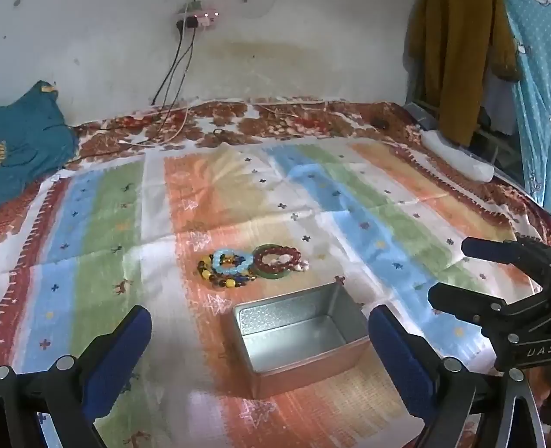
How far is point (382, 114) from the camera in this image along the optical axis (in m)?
1.171

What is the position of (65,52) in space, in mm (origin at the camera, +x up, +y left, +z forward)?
(724, 840, 657)

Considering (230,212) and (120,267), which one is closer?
(120,267)

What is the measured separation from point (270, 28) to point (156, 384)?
123.9 cm

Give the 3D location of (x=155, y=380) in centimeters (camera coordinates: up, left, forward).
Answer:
(-17.9, 13.5, 24.4)

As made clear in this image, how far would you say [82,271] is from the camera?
358mm

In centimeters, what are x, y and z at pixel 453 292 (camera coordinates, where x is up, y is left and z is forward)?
(-4.0, -10.9, 13.2)

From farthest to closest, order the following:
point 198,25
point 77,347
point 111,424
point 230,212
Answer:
1. point 198,25
2. point 230,212
3. point 77,347
4. point 111,424

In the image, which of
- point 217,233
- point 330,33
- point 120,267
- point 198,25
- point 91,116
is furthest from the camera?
point 330,33

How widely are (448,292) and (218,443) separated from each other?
248mm

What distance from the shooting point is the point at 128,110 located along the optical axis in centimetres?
93.2

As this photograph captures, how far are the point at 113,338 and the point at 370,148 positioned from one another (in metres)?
1.034

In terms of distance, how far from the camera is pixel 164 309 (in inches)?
13.03

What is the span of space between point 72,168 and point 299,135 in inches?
32.21

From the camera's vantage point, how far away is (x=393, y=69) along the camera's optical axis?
1195mm

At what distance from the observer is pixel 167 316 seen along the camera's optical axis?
322 millimetres

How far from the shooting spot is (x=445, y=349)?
30.9 cm

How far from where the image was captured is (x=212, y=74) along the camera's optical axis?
97.8cm

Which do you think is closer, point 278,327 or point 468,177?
point 278,327

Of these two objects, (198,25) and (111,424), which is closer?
(111,424)

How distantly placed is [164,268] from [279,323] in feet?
0.662

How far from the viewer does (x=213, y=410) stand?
0.228 metres

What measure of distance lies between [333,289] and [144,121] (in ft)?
3.164
